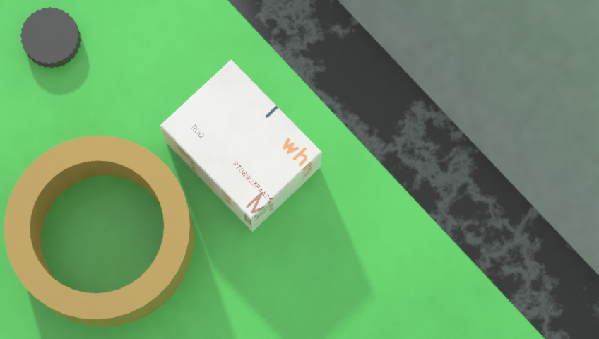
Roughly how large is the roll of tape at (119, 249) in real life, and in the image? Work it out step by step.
Real span: about 11.1 cm
Edges: (32, 163), (168, 298)
Apparent span = sqrt((168 - 32)^2 + (298 - 163)^2) = 192 px
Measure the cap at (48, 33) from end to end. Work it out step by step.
Real span: about 3.6 cm
Edges: (35, 12), (66, 62)
Apparent span = sqrt((66 - 35)^2 + (62 - 12)^2) = 59 px
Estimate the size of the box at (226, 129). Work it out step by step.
Real span: about 8.3 cm
Edges: (193, 94), (290, 195)
Apparent span = sqrt((290 - 193)^2 + (195 - 94)^2) = 140 px
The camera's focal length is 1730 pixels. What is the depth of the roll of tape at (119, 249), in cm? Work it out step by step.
Depth = focal length * real span / apparent span = 1730 * 11.1 / 192 = 100.0 cm
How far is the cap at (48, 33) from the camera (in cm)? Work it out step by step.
Depth = focal length * real span / apparent span = 1730 * 3.6 / 59 = 105.6 cm
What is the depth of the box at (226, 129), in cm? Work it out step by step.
Depth = focal length * real span / apparent span = 1730 * 8.3 / 140 = 102.6 cm
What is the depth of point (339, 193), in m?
1.03
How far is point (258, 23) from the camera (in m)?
2.03
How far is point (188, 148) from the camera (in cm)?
98.6
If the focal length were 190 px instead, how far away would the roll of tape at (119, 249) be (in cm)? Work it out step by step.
Depth = focal length * real span / apparent span = 190 * 11.1 / 192 = 11.0 cm
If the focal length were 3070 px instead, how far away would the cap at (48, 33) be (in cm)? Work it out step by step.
Depth = focal length * real span / apparent span = 3070 * 3.6 / 59 = 187.3 cm
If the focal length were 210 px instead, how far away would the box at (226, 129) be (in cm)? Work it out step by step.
Depth = focal length * real span / apparent span = 210 * 8.3 / 140 = 12.5 cm
